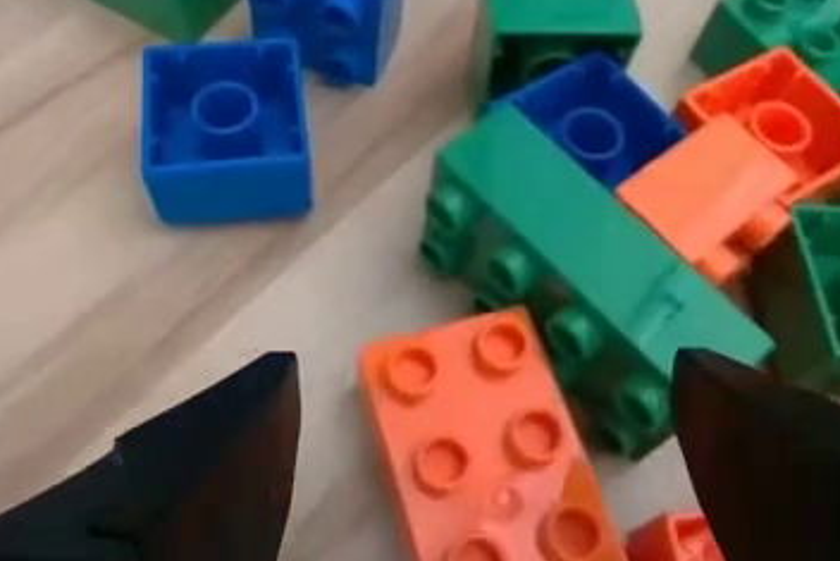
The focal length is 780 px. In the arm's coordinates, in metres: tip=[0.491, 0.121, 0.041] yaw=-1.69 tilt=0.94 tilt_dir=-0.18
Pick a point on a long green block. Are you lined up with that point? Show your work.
Long green block: pixel (588, 294)
Spot straight below the gripper: (471, 427)
Error right in the picture: about 0.019 m
Error up in the picture: about 0.019 m
Picture right, in the arm's axes = (cos(yaw), sin(yaw)) = (cos(-1.69), sin(-1.69)) = (-0.119, -0.993)
Picture up, in the arm's axes = (-sin(yaw), cos(yaw)) = (0.993, -0.119)
Move = error right * picture right + error up * picture up = 0.019 * (-0.119, -0.993) + 0.019 * (0.993, -0.119) = (0.017, -0.021) m
Target = tip + move = (0.491, 0.121) + (0.017, -0.021) = (0.508, 0.100) m
Distance to move = sqrt(0.017^2 + (-0.021)^2) = 0.027 m
Lined up (within 0.02 m)? 0.027 >= 0.02, so no
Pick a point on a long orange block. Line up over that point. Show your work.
Long orange block: pixel (497, 485)
Spot straight below the gripper: (471, 427)
Error right in the picture: about 0.003 m
Error up in the picture: about -0.010 m
Picture right, in the arm's axes = (cos(yaw), sin(yaw)) = (cos(-1.69), sin(-1.69)) = (-0.119, -0.993)
Picture up, in the arm's axes = (-sin(yaw), cos(yaw)) = (0.993, -0.119)
Move = error right * picture right + error up * picture up = 0.003 * (-0.119, -0.993) + (-0.010) * (0.993, -0.119) = (-0.010, -0.002) m
Target = tip + move = (0.491, 0.121) + (-0.010, -0.002) = (0.481, 0.119) m
Distance to move = sqrt((-0.010)^2 + (-0.002)^2) = 0.010 m
Lined up to begin with (within 0.02 m)? 0.010 < 0.02, so yes
